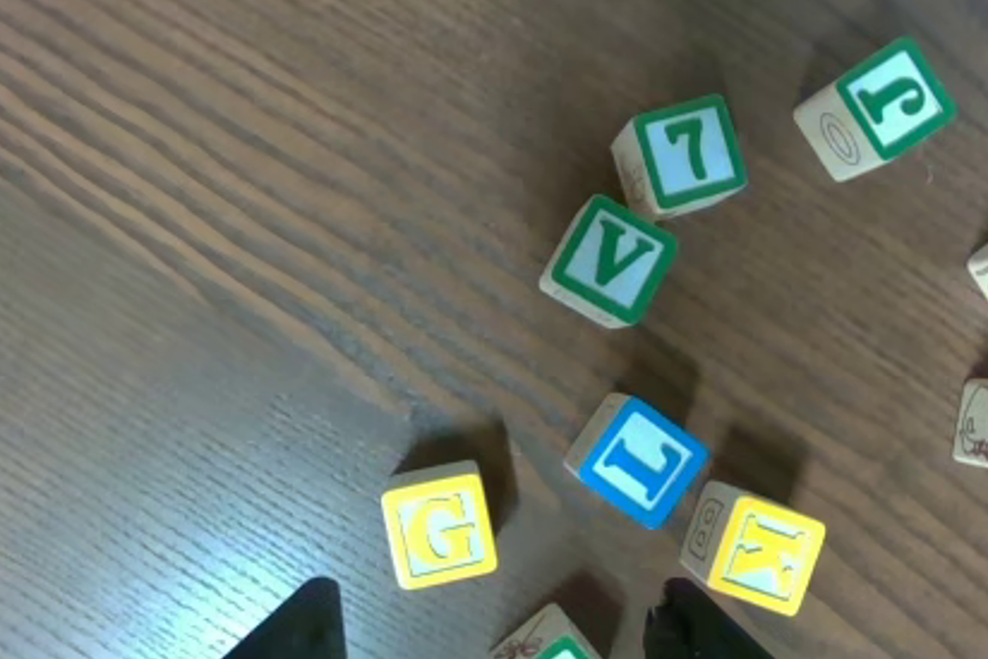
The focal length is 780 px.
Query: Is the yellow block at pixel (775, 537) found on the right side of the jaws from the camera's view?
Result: yes
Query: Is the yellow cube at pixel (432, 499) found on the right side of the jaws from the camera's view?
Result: no
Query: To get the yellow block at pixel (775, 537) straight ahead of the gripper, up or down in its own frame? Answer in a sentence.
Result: The gripper should go down.
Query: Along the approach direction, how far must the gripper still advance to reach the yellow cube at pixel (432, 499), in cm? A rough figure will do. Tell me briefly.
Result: 12 cm more.
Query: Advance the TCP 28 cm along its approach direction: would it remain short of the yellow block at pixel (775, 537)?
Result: no
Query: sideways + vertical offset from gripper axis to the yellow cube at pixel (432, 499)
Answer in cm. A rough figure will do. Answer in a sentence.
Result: Shift 2 cm to the left and 7 cm down.
